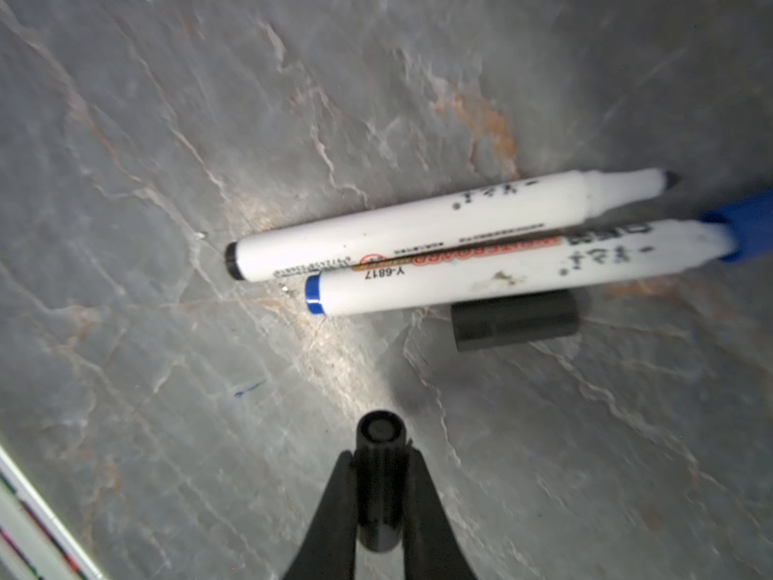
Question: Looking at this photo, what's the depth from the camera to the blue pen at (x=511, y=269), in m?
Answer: Its depth is about 0.089 m.

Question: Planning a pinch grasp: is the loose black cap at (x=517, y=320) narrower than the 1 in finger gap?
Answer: yes

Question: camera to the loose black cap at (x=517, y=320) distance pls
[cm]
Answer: The depth is 9.3 cm.

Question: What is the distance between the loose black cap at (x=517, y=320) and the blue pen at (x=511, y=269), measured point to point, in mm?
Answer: It comes to 15 mm.

